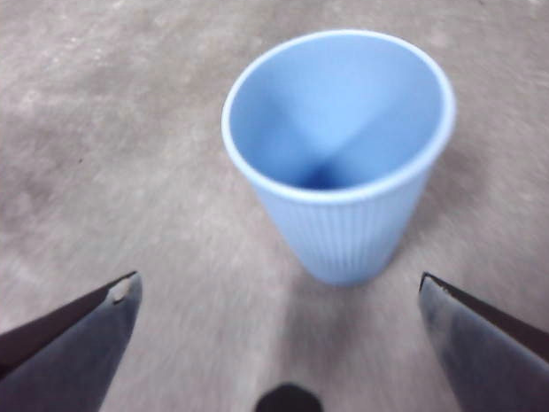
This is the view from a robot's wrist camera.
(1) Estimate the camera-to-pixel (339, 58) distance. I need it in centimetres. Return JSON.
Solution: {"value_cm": 16.8}
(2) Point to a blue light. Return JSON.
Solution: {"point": null}
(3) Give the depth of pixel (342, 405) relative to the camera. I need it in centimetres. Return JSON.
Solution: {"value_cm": 18.5}
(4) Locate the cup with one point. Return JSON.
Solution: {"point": [342, 153]}
